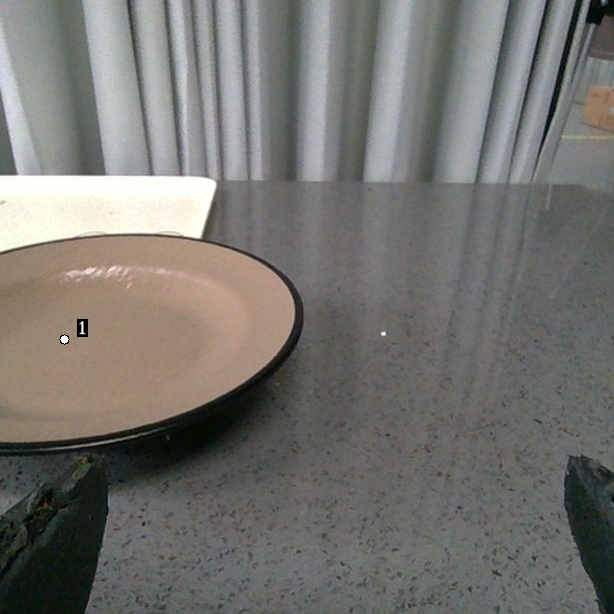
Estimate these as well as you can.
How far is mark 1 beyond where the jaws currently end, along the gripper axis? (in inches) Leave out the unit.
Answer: 8.1
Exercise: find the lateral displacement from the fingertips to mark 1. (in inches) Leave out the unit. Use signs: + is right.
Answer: -5.2
